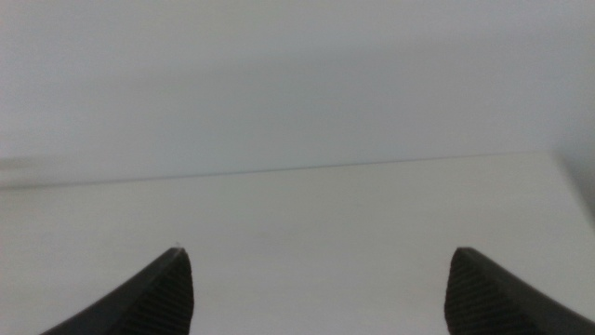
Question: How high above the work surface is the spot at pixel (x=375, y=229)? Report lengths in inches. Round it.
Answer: 0 inches

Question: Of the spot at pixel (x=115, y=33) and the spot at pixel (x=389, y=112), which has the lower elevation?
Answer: the spot at pixel (x=389, y=112)

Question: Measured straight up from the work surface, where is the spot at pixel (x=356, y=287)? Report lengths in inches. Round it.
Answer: 0 inches

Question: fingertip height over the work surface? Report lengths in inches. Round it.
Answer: 11 inches

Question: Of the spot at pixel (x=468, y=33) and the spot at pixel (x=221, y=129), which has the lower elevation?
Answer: the spot at pixel (x=221, y=129)

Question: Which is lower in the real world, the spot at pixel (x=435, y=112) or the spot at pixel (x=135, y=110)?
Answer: the spot at pixel (x=435, y=112)

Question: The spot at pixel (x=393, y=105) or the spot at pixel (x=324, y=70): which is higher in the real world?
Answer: the spot at pixel (x=324, y=70)

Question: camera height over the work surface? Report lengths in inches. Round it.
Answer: 15 inches

